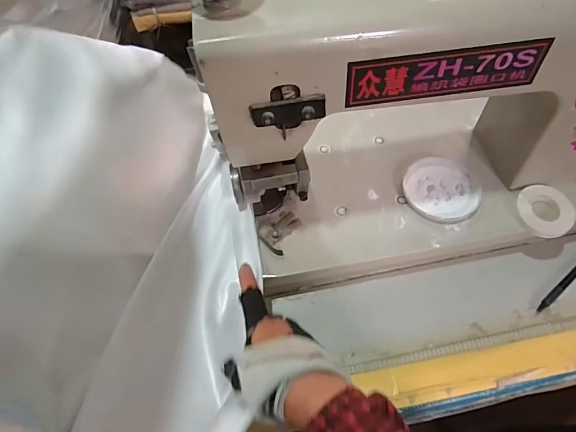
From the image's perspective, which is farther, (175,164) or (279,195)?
(175,164)

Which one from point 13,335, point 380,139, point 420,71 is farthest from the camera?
point 380,139

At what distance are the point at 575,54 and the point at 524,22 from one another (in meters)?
0.066

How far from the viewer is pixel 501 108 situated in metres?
0.436

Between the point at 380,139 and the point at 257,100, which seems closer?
the point at 257,100

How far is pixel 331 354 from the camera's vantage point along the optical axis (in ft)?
1.436

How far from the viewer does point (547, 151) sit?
0.408 metres

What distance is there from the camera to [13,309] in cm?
40.6

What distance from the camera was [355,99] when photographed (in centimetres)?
31.9

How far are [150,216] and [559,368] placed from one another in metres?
0.506

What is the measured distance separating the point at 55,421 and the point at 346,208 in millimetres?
358

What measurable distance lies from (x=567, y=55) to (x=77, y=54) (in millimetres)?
396

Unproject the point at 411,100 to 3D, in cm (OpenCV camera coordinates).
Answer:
(10.7, -9.9, 33.0)

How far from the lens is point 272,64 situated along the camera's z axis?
0.283 m

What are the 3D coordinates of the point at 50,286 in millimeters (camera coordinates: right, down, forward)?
(-248, 74, 435)

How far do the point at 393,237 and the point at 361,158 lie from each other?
0.401 ft

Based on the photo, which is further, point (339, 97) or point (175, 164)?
point (175, 164)

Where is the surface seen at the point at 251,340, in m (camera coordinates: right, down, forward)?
(-0.031, 0.110, 0.357)

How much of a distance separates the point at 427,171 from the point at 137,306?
37.3 cm

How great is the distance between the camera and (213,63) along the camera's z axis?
278 mm

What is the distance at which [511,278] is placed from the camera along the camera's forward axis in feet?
1.536

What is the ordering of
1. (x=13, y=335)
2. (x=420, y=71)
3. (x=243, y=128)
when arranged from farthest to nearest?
1. (x=13, y=335)
2. (x=243, y=128)
3. (x=420, y=71)

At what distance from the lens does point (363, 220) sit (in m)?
0.462
